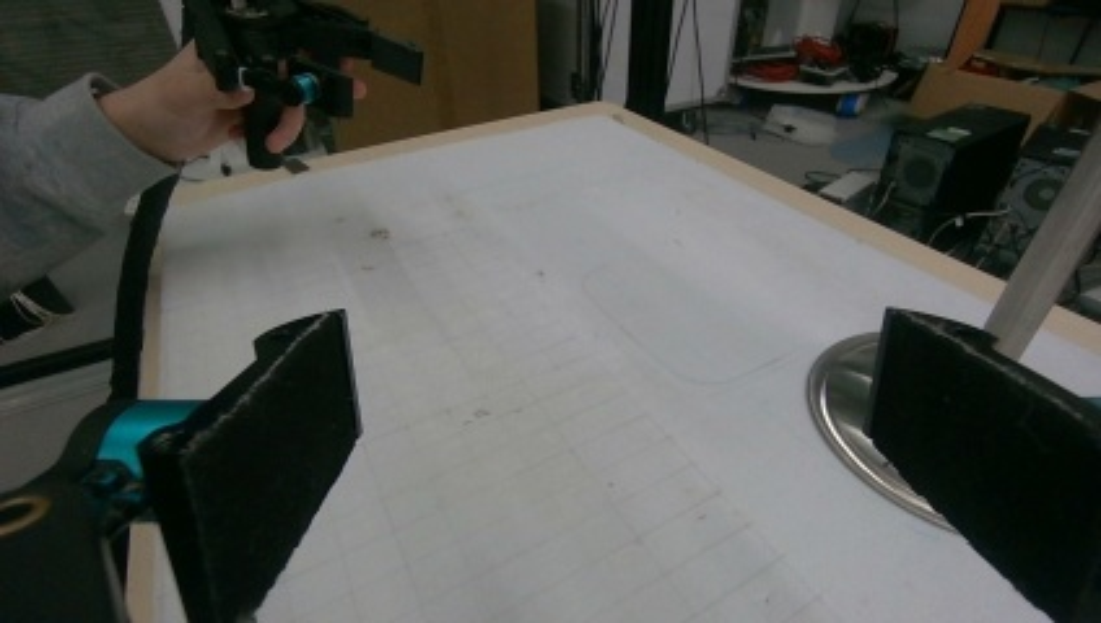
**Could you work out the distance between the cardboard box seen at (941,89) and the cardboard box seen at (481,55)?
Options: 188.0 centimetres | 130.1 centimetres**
188.0 centimetres

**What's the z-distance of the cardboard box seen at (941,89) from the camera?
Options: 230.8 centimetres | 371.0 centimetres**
230.8 centimetres

